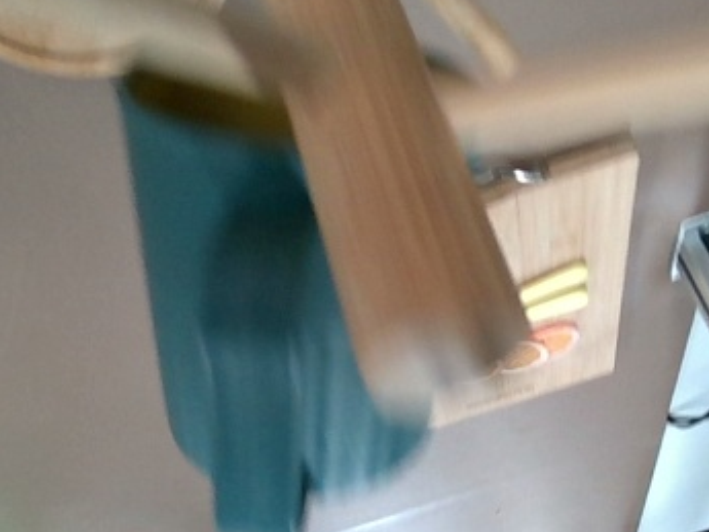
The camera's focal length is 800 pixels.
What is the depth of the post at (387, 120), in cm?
13.5
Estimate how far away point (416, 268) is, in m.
0.121
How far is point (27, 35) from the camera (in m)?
0.348
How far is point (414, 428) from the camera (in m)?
0.182
